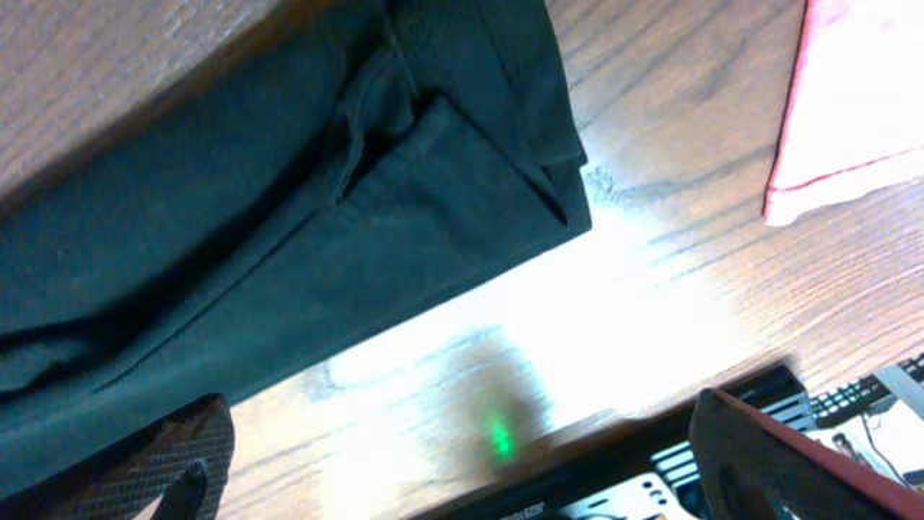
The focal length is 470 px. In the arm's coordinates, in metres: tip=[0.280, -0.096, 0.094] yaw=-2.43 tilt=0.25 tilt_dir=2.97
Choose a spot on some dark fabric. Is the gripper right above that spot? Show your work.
Dark fabric: pixel (361, 179)
Going straight down, the gripper lands at: (415, 195)
Error right in the picture: about -0.020 m
Error up in the picture: about 0.008 m
Picture right, in the arm's axes = (cos(yaw), sin(yaw)) = (cos(-2.43), sin(-2.43)) = (-0.757, -0.653)
Picture up, in the arm's axes = (-sin(yaw), cos(yaw)) = (0.653, -0.757)
Move = error right * picture right + error up * picture up = -0.020 * (-0.757, -0.653) + 0.008 * (0.653, -0.757) = (0.020, 0.007) m
New position = tip + move = (0.280, -0.096) + (0.020, 0.007) = (0.300, -0.089) m
Distance to move = sqrt(0.020^2 + 0.007^2) = 0.021 m
Lined up (within 0.02 m)? 0.021 >= 0.02, so no
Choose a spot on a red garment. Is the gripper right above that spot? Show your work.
Red garment: pixel (852, 139)
Going straight down, the gripper lands at: (415, 195)
Error right in the picture: about 0.182 m
Error up in the picture: about 0.012 m
Picture right, in the arm's axes = (cos(yaw), sin(yaw)) = (cos(-2.43), sin(-2.43)) = (-0.757, -0.653)
Picture up, in the arm's axes = (-sin(yaw), cos(yaw)) = (0.653, -0.757)
Move = error right * picture right + error up * picture up = 0.182 * (-0.757, -0.653) + 0.012 * (0.653, -0.757) = (-0.130, -0.128) m
New position = tip + move = (0.280, -0.096) + (-0.130, -0.128) = (0.150, -0.224) m
Distance to move = sqrt((-0.130)^2 + (-0.128)^2) = 0.182 m
Lined up (within 0.02 m)? 0.182 >= 0.02, so no
